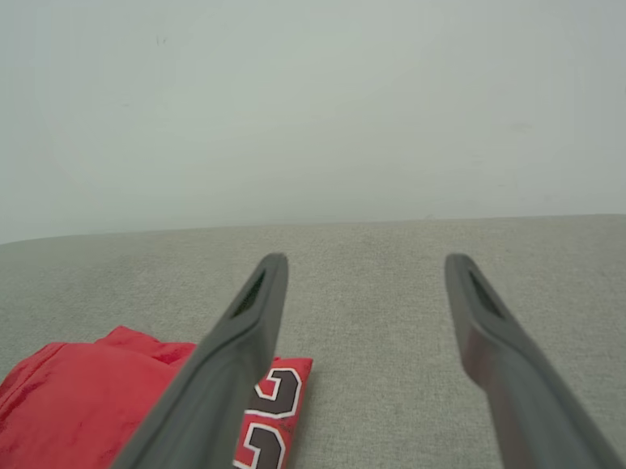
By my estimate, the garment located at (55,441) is 26.1 centimetres from the camera.
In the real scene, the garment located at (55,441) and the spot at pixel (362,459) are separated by 19.5 centimetres, point to point.
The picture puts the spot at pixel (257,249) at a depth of 49.9 centimetres.
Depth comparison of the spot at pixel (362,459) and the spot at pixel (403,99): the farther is the spot at pixel (403,99).
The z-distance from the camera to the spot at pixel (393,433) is 25.3 centimetres.
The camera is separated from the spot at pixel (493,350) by 7.3 centimetres.
